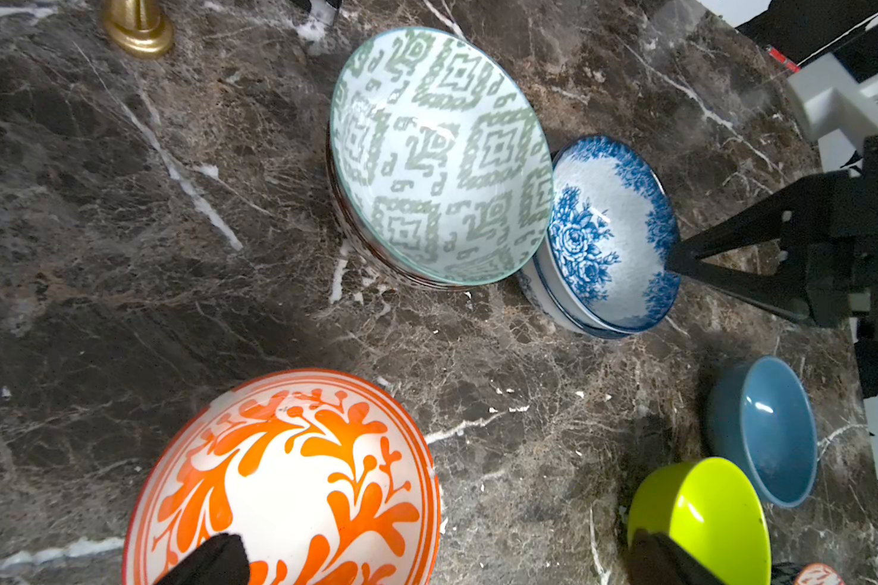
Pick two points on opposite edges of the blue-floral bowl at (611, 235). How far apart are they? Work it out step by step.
Physical span ≈ 11.6 cm
Edges: (565, 148), (660, 320)
Span in pixels = √((660 - 565)² + (320 - 148)²) = 196 px
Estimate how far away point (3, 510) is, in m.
0.16
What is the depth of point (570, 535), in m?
0.28
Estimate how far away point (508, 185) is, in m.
0.23
